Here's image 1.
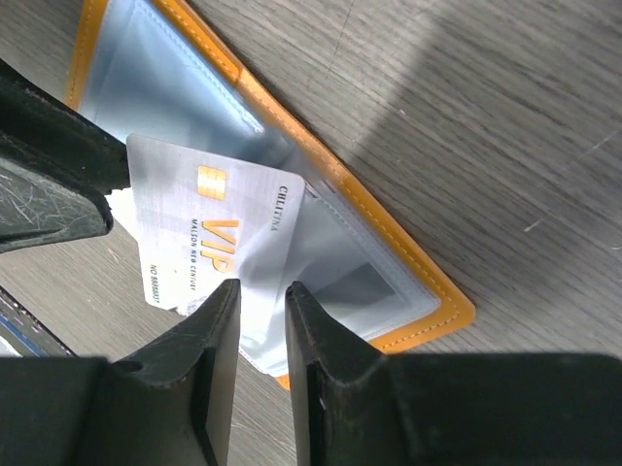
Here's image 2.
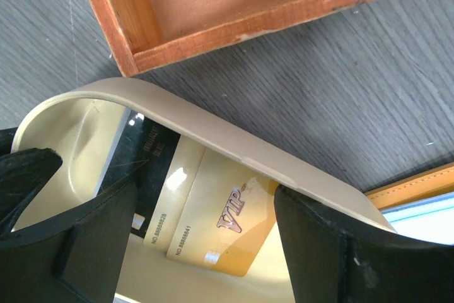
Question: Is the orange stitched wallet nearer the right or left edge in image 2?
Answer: right

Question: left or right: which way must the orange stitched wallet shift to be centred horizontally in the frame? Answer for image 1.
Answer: right

